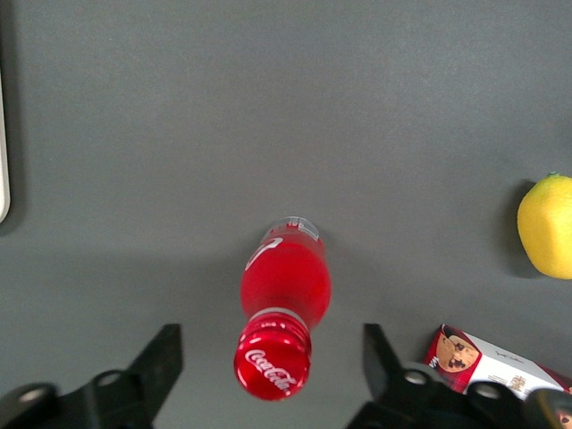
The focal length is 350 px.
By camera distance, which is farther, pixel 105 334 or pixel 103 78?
pixel 105 334

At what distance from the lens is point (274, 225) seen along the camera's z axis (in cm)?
29.3

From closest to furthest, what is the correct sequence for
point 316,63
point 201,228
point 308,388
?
point 316,63, point 201,228, point 308,388

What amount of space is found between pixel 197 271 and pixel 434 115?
0.244m

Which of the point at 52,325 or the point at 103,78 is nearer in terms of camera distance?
the point at 103,78

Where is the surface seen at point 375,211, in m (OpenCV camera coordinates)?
(0.074, -0.003, 0.298)

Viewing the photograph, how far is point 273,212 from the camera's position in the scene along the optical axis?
0.299 m

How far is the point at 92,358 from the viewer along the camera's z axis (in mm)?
322

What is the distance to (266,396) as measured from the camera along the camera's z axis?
0.411 feet

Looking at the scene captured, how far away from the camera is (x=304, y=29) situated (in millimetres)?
277

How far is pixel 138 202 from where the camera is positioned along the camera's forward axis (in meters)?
0.300

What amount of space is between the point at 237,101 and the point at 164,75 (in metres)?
0.064

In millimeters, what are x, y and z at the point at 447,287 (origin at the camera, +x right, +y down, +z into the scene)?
(141, 65, 307)

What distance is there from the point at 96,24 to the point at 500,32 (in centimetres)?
32.8

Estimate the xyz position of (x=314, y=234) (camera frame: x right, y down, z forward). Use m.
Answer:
(0.019, 0.015, 0.269)

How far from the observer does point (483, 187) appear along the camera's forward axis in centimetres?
29.4

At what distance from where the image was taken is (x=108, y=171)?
0.296 m

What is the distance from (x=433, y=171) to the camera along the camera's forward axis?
0.959ft

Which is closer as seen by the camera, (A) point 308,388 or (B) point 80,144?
(B) point 80,144

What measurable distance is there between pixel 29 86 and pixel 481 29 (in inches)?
14.81

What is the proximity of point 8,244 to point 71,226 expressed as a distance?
0.200ft

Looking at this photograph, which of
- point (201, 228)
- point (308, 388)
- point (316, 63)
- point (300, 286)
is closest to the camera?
point (300, 286)

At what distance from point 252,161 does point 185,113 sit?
0.069 metres
